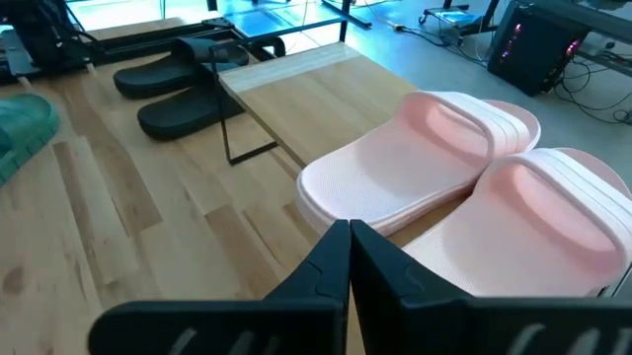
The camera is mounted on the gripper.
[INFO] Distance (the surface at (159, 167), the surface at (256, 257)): 8 inches
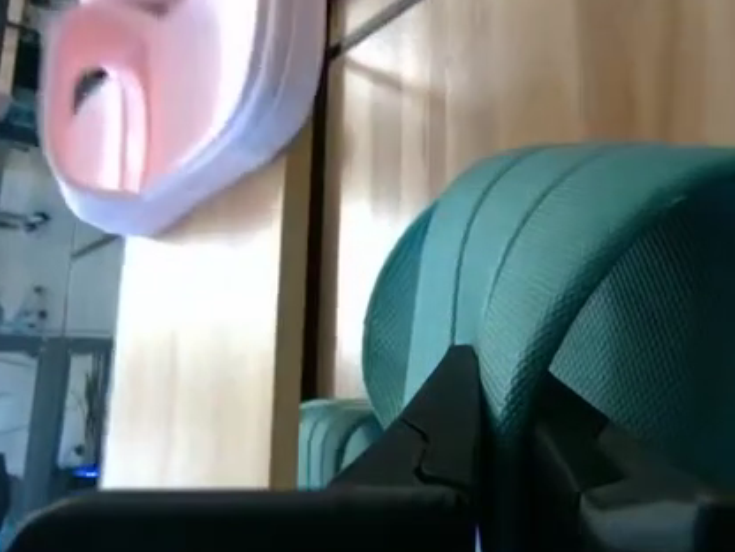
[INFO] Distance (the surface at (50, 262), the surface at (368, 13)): 142 inches
